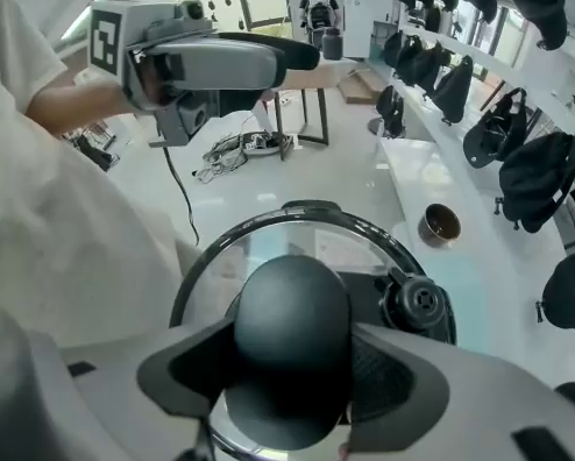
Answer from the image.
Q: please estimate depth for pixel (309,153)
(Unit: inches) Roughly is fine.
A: 60 in
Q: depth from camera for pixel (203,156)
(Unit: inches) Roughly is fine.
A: 63 in
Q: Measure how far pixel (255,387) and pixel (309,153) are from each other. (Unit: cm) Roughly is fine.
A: 167 cm
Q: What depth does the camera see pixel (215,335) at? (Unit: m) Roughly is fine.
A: 0.08 m
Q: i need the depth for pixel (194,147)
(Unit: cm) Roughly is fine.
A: 191 cm
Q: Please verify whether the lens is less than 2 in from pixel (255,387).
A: No
